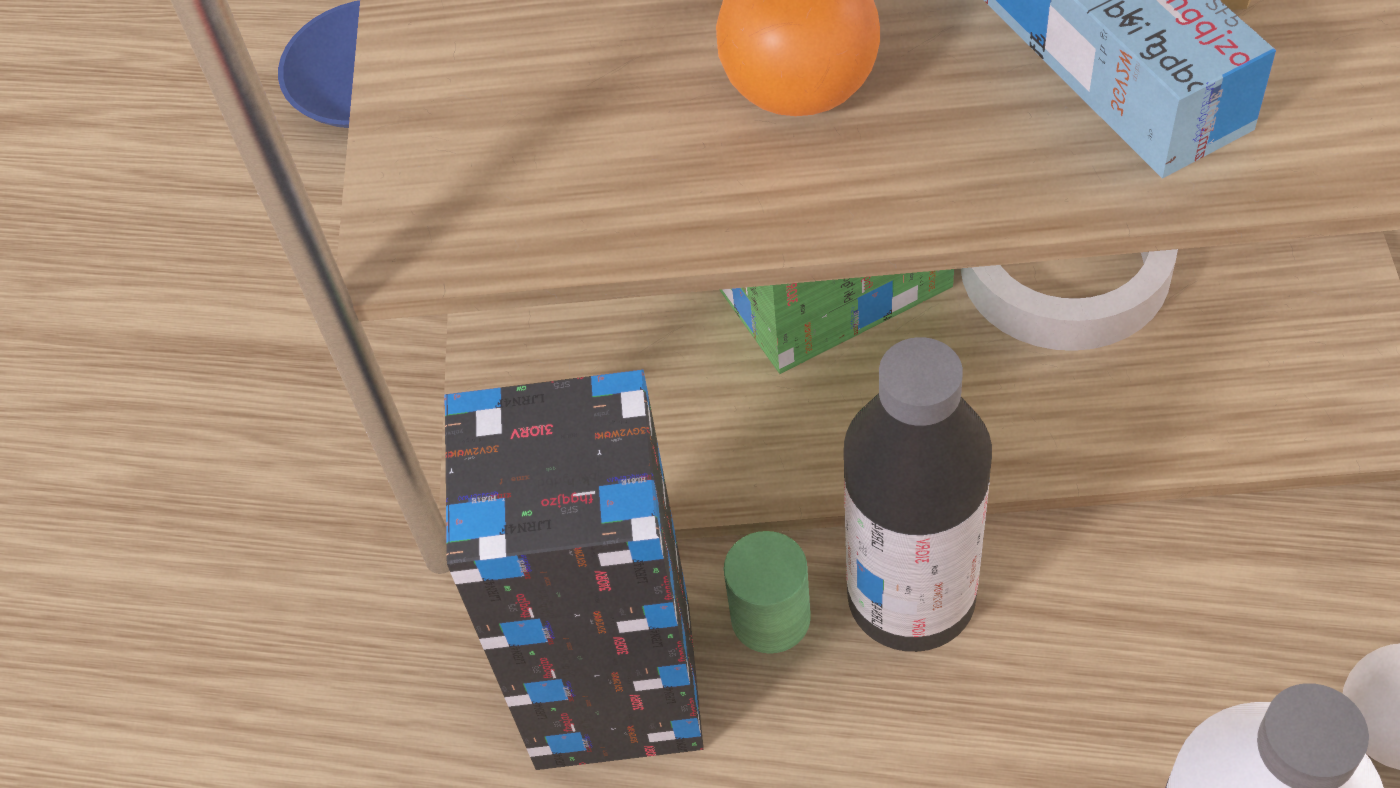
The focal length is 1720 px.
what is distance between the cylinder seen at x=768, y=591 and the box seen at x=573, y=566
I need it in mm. 150
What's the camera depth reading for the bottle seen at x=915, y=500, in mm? 646
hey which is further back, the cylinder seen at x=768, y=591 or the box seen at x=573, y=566 cylinder
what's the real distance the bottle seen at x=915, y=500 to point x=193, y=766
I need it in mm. 339
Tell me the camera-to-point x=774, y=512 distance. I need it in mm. 782
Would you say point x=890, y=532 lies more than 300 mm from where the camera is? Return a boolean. True
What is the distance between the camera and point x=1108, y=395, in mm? 802
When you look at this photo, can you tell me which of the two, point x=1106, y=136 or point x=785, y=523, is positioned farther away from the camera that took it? point x=785, y=523
